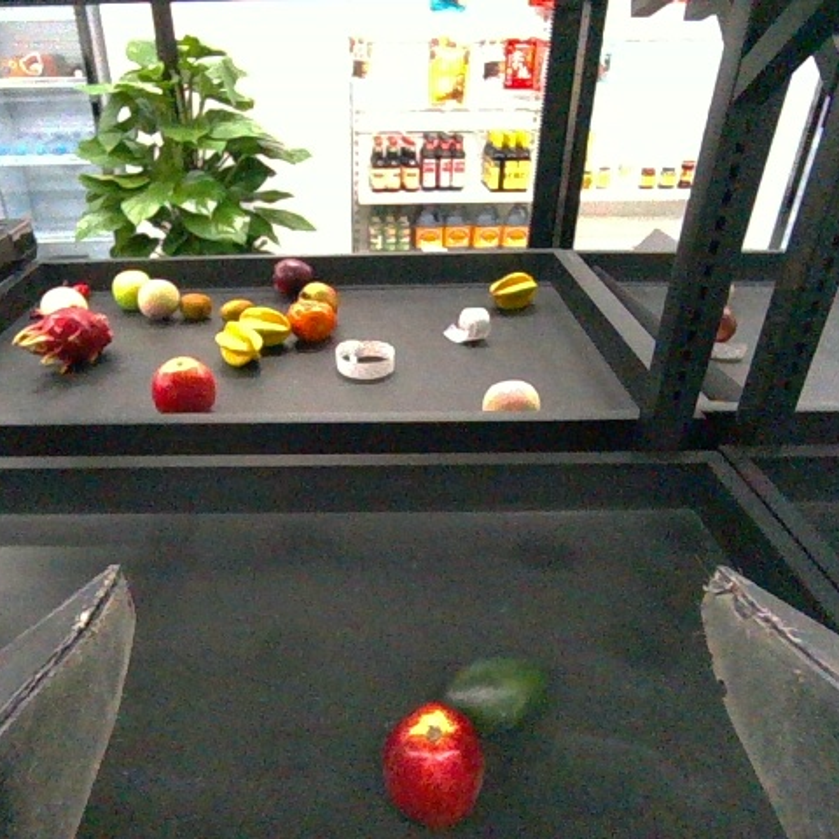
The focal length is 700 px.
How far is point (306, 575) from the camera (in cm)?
76.3
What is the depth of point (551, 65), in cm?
167.8
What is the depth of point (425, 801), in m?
0.499
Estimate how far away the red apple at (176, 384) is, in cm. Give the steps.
True size ~ 9.2 cm
Endpoints: (152, 384), (215, 384)
Size in pixels = 215 - 152 = 63 px
Depth = focal length * true size / size in pixels = 700 * 9.2 / 63 = 102.2 cm
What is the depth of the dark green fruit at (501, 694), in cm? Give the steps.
True size ~ 8.6 cm
Endpoints: (446, 694), (546, 694)
Size in pixels = 546 - 446 = 100 px
Depth = focal length * true size / size in pixels = 700 * 8.6 / 100 = 60.2 cm
